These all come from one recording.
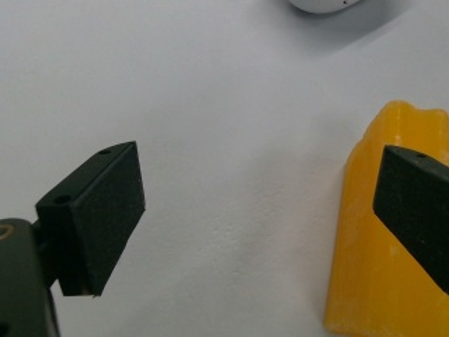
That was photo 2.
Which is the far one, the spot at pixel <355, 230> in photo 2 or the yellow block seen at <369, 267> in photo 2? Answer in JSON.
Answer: {"answer": "spot at pixel <355, 230> in photo 2"}
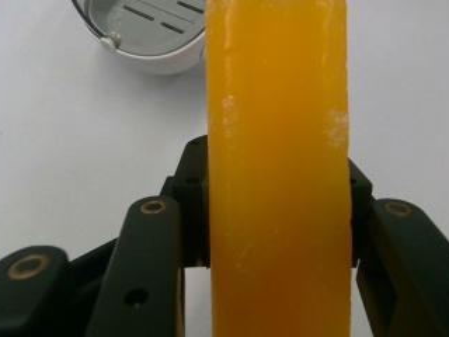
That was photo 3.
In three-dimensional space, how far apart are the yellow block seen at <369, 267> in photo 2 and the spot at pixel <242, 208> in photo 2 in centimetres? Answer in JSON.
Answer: {"answer_cm": 8.8}
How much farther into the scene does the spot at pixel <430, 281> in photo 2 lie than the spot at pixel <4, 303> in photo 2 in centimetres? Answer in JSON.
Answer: {"answer_cm": 5.7}
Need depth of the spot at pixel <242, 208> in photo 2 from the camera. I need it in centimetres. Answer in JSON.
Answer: {"answer_cm": 19.2}
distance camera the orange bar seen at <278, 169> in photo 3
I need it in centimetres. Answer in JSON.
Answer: {"answer_cm": 7.2}
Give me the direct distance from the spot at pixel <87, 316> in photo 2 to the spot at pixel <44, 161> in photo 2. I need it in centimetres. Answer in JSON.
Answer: {"answer_cm": 10.4}
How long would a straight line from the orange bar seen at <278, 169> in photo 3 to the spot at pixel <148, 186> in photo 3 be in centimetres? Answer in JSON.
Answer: {"answer_cm": 14.7}
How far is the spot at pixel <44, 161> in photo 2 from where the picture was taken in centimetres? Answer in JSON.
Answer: {"answer_cm": 20.6}
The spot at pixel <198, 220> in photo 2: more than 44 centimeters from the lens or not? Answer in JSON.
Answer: {"answer": false}
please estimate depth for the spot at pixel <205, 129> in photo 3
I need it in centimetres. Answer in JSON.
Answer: {"answer_cm": 20.9}
